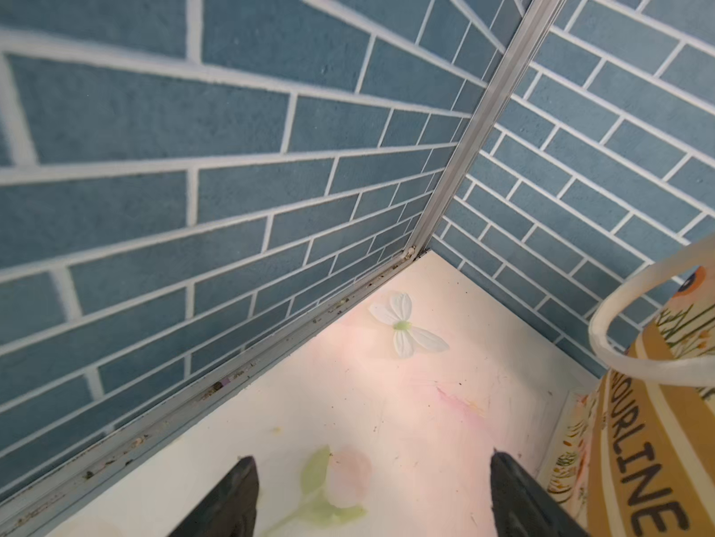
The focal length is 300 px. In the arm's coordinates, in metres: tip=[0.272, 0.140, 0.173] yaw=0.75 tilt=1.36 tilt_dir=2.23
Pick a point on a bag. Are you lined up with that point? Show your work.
Bag: at (686, 453)
Going straight down, the gripper lands: below the image
Offset right in the image ≈ 0.204 m
Offset up in the image ≈ 0.037 m
Image right, in the arm's axes = (cos(yaw), sin(yaw)) = (cos(0.75), sin(0.75)) = (0.732, 0.682)
Image up, in the arm's axes = (-sin(yaw), cos(yaw)) = (-0.682, 0.732)
Move = offset right × image right + offset up × image up = 0.204 × (0.732, 0.682) + 0.037 × (-0.682, 0.732) = (0.124, 0.166) m
New position = tip + move = (0.272, 0.140) + (0.124, 0.166) = (0.396, 0.306) m
Length of the move = √(0.124² + 0.166²) = 0.207 m
Lined up (within 0.02 m)? 0.207 ≥ 0.02, so no
